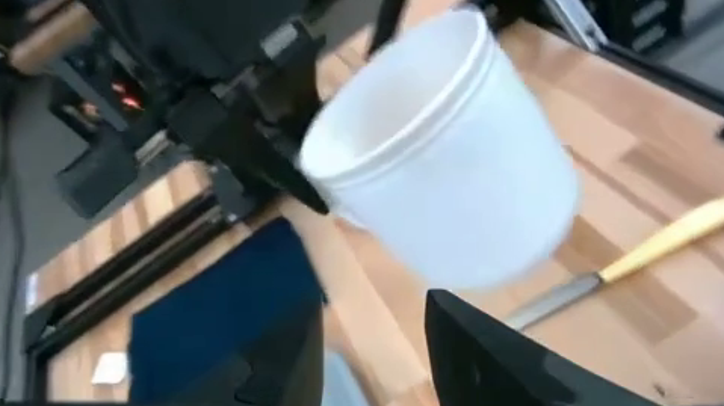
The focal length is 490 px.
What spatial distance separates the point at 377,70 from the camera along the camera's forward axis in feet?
0.74

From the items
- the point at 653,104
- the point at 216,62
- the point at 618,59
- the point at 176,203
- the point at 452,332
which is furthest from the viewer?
the point at 176,203

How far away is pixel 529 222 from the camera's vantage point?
0.588 feet

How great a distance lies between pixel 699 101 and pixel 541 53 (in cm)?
16.5

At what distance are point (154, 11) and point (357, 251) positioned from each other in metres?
0.34

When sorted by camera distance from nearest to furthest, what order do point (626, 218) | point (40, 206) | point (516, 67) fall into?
point (626, 218)
point (516, 67)
point (40, 206)

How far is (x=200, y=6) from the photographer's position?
6.39 inches

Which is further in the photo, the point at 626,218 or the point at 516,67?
the point at 516,67

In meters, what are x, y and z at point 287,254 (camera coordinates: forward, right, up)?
(0.513, -0.079, -0.055)

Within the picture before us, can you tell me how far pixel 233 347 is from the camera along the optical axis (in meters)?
0.47

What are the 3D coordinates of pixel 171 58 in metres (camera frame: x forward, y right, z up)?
(0.189, -0.074, 0.056)

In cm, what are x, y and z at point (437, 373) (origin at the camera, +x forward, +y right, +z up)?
(9.5, 1.5, -3.3)

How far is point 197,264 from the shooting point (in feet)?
1.88

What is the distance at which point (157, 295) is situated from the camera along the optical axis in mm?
569

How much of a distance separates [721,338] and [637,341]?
1.90 inches

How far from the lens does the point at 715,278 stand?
350mm

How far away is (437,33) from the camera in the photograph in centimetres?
20.6

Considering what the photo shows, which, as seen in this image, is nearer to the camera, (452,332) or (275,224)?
(452,332)

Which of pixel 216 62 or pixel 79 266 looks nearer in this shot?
pixel 216 62

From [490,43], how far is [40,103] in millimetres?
4107

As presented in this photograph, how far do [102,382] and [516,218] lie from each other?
1.718 feet

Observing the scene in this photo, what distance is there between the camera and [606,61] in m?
0.51

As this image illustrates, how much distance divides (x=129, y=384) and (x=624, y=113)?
1.840 ft
